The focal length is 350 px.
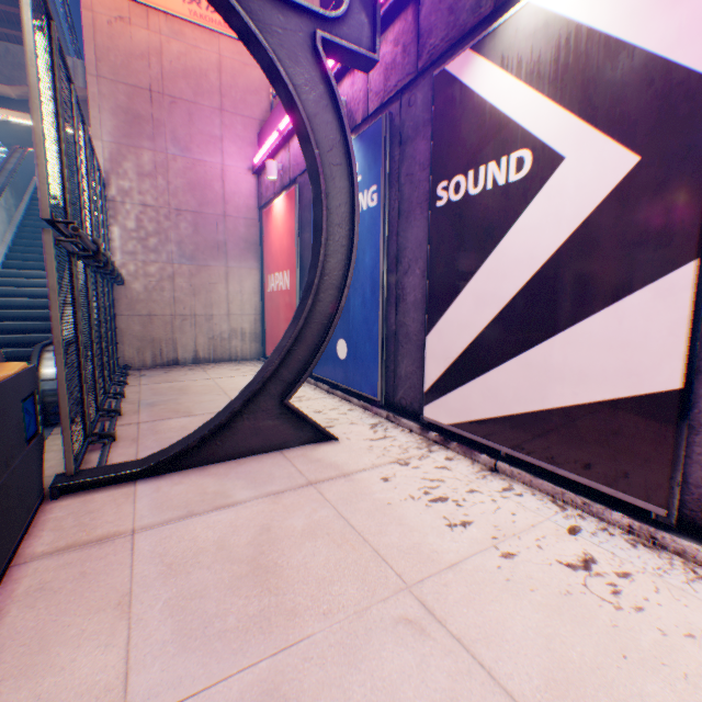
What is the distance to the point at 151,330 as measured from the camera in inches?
397

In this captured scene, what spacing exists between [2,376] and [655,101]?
5028mm

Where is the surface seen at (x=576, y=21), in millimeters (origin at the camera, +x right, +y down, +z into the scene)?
(1854, -2711, 2887)

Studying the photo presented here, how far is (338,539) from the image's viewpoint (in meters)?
2.68

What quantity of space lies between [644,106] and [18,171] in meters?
14.5

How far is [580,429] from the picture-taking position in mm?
3035

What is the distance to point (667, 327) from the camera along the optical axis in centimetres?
249

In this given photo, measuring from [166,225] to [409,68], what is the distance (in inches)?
315

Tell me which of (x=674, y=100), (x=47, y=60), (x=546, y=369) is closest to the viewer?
(x=674, y=100)

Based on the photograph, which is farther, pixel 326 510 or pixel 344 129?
pixel 344 129

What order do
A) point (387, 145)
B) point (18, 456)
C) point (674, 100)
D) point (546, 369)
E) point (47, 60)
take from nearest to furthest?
point (674, 100) < point (18, 456) < point (546, 369) < point (47, 60) < point (387, 145)

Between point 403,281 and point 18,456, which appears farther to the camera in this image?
point 403,281

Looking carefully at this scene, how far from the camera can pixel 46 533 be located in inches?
107

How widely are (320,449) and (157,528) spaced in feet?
6.48

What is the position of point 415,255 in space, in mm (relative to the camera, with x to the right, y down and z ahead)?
(905, -1353, 4949)

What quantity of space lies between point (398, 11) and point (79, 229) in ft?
16.8

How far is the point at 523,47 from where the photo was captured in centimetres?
328

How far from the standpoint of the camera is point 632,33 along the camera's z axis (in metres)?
2.57

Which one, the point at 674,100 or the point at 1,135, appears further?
the point at 1,135

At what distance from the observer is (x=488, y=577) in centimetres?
231

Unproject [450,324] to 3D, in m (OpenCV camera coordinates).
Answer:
(1.21, -0.33, 4.27)

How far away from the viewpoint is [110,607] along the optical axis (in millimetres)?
2061

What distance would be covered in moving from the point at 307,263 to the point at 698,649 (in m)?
7.90
